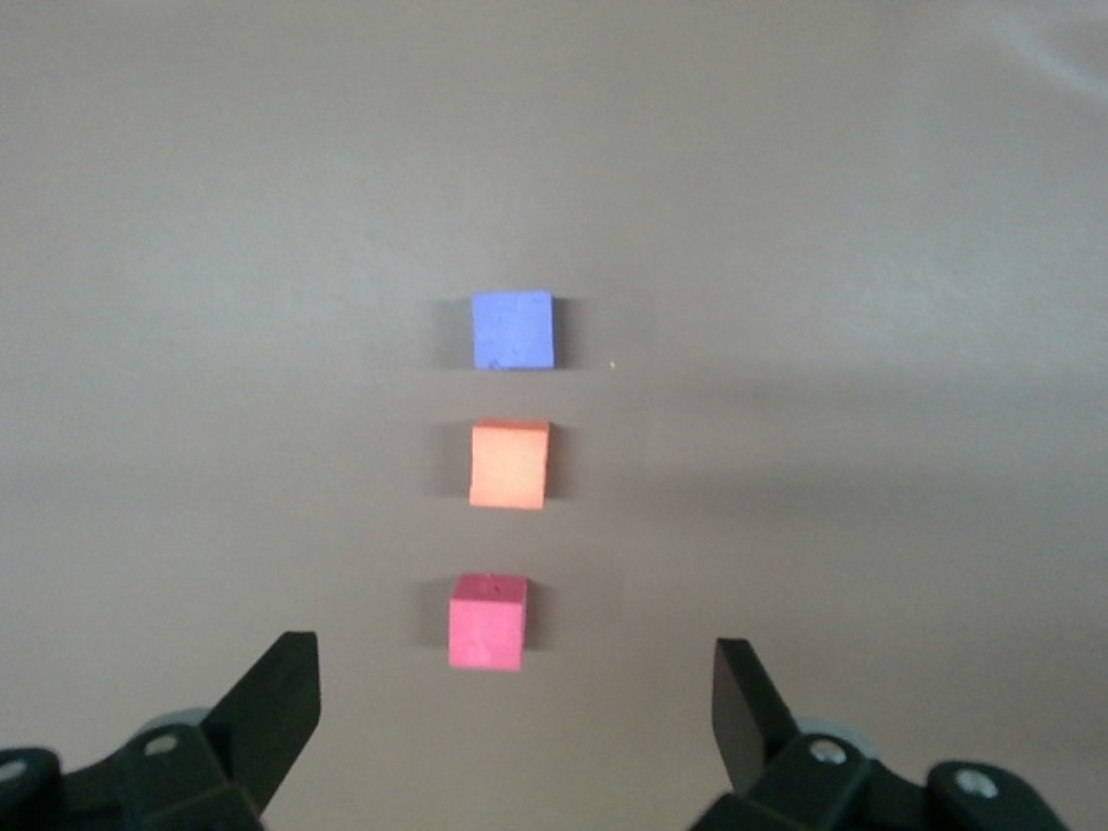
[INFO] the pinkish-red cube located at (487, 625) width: 63 millimetres
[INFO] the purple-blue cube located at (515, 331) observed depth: 521 millimetres
